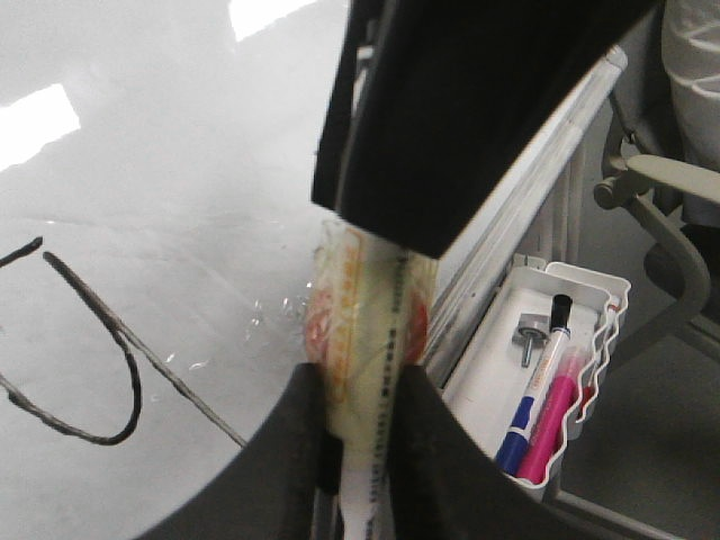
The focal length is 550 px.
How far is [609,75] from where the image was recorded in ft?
1.53

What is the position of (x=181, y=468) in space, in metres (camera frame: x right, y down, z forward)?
(-0.055, 0.068, 0.172)

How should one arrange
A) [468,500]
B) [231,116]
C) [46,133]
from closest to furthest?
1. [468,500]
2. [46,133]
3. [231,116]

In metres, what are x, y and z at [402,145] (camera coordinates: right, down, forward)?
(0.007, -0.017, 0.095)

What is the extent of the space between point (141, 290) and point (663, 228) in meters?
0.79

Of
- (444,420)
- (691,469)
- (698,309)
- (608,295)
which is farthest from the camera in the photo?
(691,469)

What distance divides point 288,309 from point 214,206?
1.94 inches

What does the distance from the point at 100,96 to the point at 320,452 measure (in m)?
0.17

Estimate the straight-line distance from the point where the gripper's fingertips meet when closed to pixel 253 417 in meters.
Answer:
0.08

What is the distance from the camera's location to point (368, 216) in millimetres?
102

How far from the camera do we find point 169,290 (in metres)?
0.19

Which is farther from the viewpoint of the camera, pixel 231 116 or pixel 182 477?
pixel 231 116

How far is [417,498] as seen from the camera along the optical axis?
3.10 inches

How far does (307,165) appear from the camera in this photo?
0.24 meters

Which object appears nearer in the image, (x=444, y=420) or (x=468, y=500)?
(x=468, y=500)

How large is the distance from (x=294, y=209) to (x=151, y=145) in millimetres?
60

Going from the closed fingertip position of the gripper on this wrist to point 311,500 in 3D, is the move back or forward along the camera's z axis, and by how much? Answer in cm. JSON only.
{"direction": "back", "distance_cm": 3.8}

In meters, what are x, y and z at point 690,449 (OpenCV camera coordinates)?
(0.642, 0.393, 1.091)

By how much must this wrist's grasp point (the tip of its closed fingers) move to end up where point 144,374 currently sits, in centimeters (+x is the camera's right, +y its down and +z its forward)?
(-6.8, 0.7, 6.1)

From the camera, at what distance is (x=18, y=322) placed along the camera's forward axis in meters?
0.17

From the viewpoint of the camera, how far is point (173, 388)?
18.0 cm

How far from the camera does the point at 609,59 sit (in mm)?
482

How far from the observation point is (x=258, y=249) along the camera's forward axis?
0.21m

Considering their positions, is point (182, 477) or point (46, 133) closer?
point (182, 477)

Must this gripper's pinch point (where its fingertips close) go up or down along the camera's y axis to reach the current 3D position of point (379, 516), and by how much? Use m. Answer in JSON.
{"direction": "down", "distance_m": 0.020}

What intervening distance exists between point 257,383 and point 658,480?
3.630 feet
